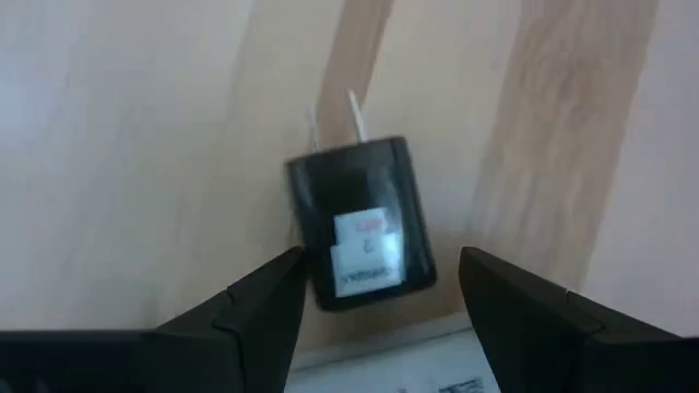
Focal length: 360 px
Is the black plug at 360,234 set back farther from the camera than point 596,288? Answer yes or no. No.
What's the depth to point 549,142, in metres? 0.120
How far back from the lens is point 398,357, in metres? 0.098
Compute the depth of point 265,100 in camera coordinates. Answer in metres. 0.113
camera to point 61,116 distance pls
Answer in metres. 0.109
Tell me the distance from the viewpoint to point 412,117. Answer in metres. 0.117
